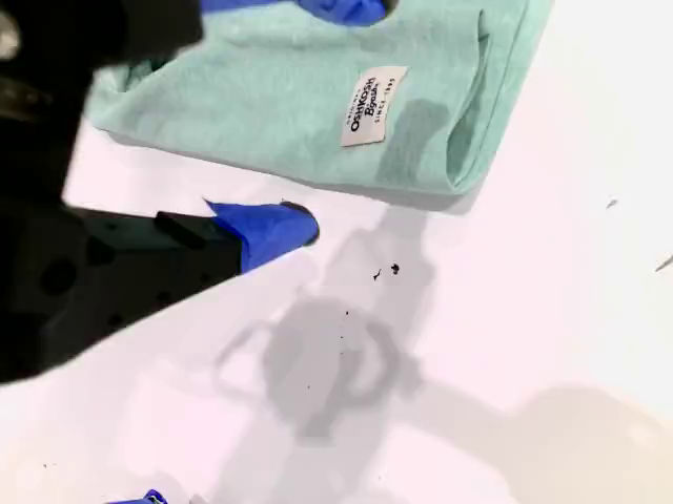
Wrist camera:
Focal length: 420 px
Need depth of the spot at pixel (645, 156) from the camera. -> 0.094 metres
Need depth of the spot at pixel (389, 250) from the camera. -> 0.133 metres
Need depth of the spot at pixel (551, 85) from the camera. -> 0.107 metres
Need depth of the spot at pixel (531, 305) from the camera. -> 0.107 metres
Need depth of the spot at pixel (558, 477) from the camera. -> 0.098 metres
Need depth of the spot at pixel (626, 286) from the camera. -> 0.094 metres
